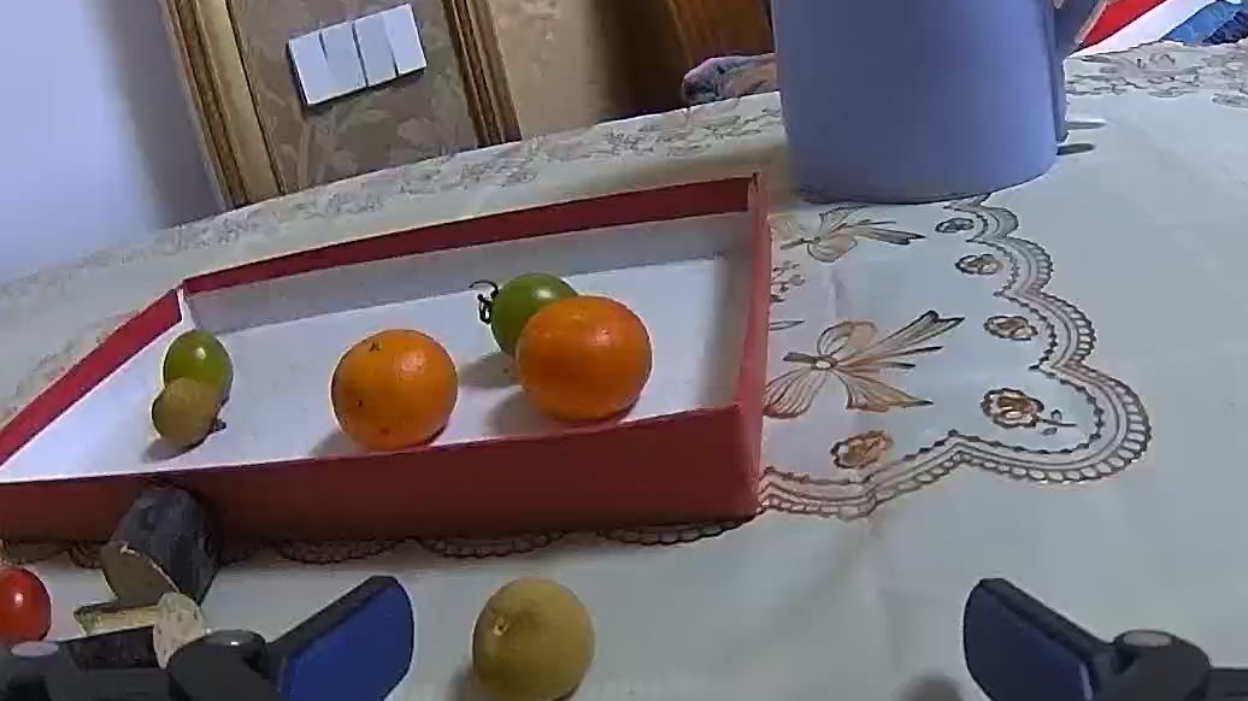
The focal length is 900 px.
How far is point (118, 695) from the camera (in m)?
0.076
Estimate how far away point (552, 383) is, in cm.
27.6
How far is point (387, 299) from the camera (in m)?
0.417
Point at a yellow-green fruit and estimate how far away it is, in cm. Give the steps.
Pixel: (530, 642)
Endpoints: (476, 621), (586, 676)
Apparent span = sqrt((586 - 476)^2 + (676 - 621)^2) = 123 px
Actual span: about 2.6 cm
Depth = focal length * actual span / apparent span = 900 * 2.6 / 123 = 19.0 cm
